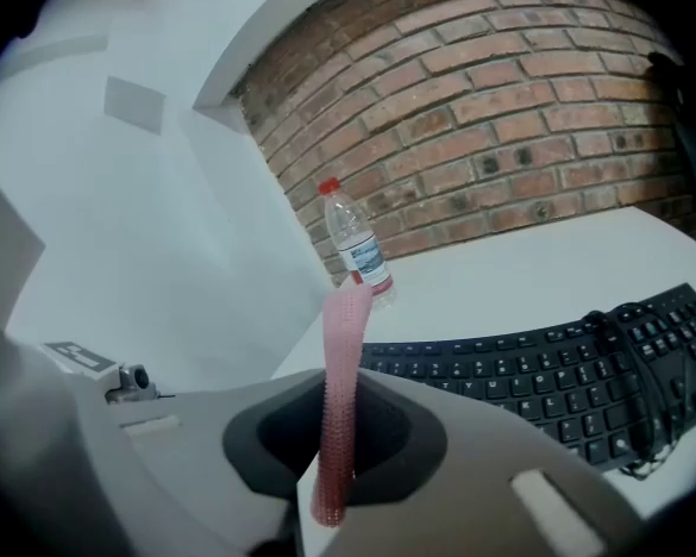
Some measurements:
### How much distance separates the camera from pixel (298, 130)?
38.6 centimeters

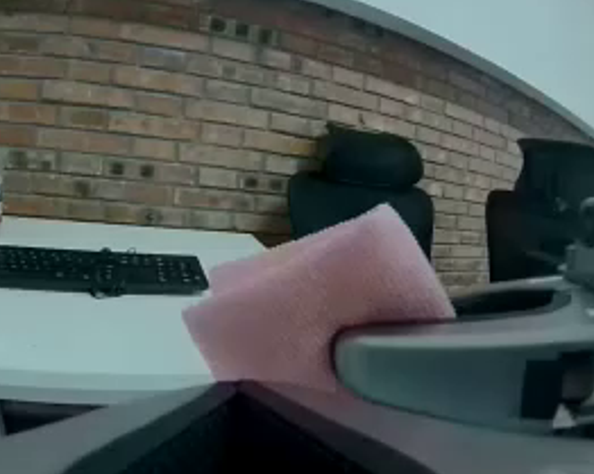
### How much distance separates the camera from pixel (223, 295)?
13.7 centimeters

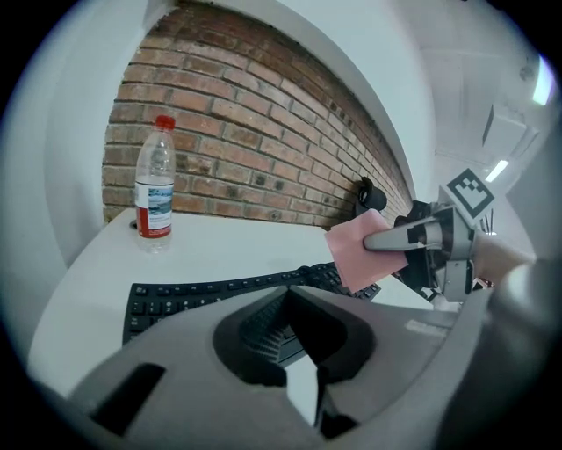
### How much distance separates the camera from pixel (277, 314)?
8.3 centimeters

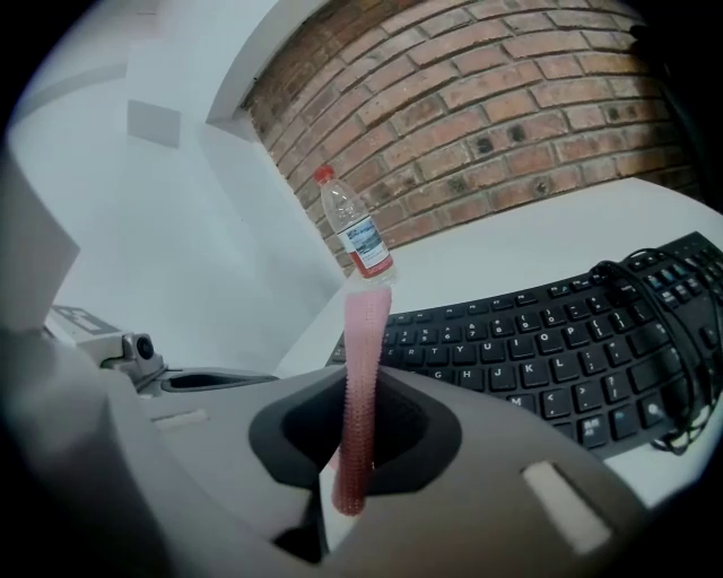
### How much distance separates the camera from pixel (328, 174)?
23.4 centimeters

